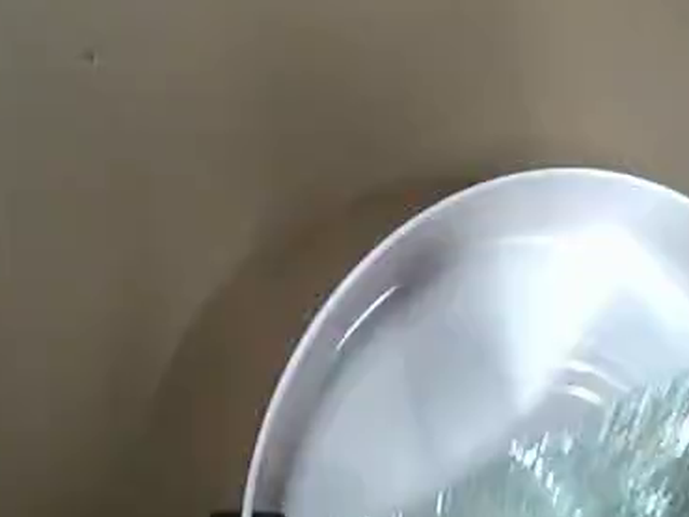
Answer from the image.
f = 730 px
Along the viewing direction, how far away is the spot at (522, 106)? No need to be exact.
21 cm
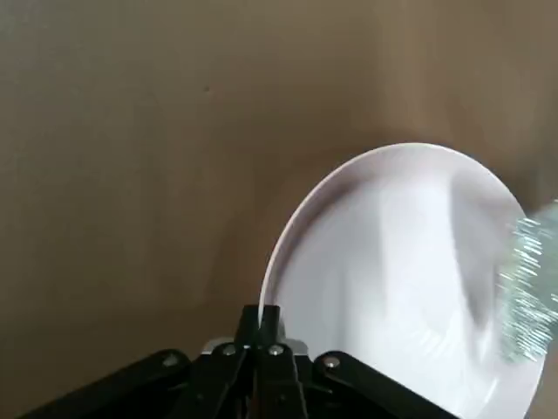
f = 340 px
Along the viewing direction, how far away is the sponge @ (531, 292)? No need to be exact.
19 cm
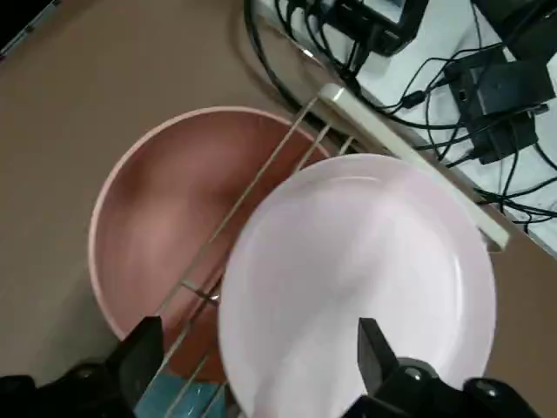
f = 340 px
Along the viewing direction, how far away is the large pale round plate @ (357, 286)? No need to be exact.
22 cm
